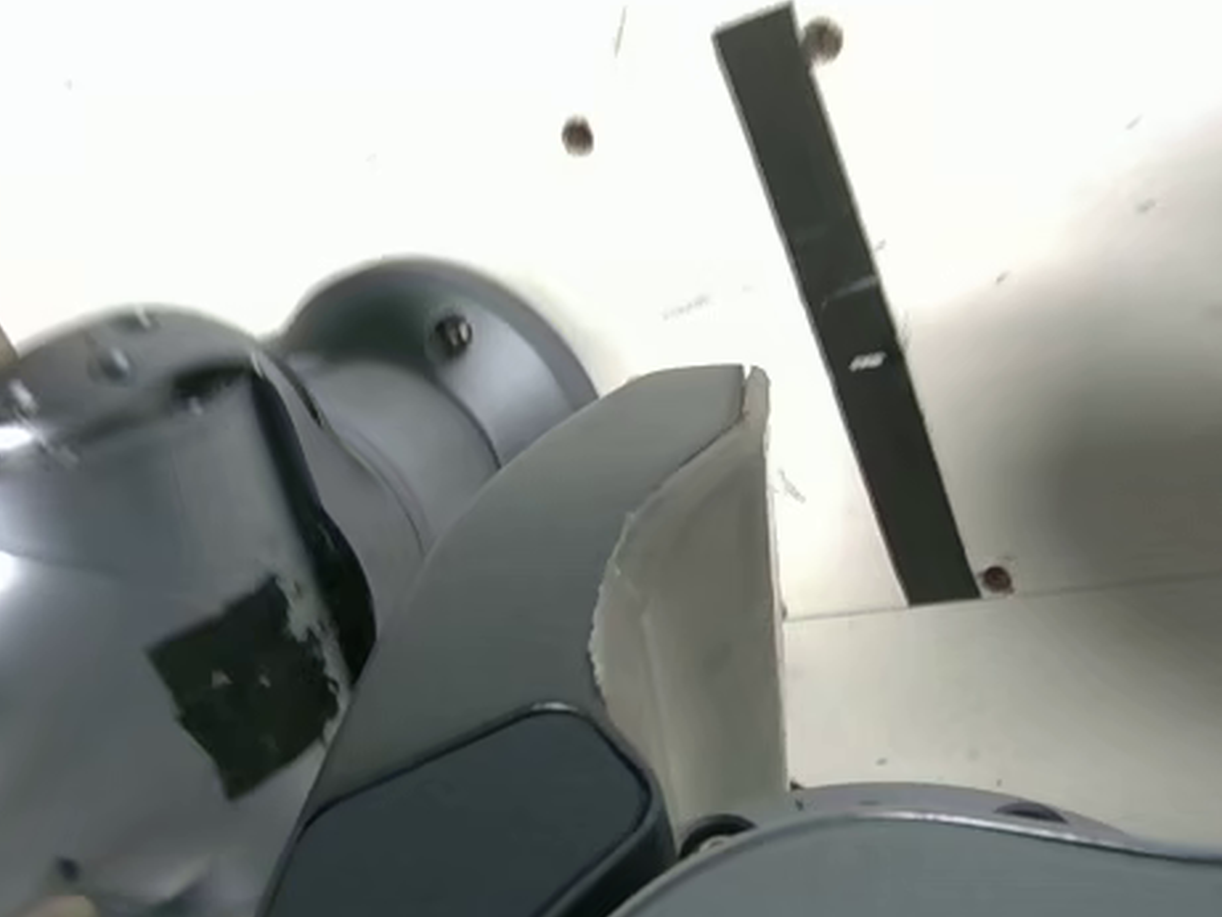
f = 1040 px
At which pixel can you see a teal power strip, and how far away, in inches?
The camera can't see the teal power strip from here.
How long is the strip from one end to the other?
5.9 inches
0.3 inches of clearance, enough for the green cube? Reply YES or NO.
I can't answer that: there isn't a green cube in the photo.
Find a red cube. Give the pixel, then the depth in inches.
I can't tell, because I don't see any red cube.
